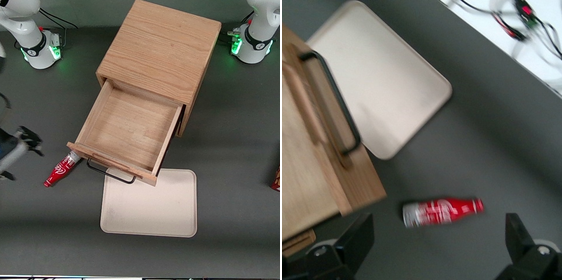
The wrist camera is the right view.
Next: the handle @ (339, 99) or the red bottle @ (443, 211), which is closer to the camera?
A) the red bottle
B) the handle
B
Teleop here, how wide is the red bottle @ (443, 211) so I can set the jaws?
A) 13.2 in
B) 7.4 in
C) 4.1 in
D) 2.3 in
D
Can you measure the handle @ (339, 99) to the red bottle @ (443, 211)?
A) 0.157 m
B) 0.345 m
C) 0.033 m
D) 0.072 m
B
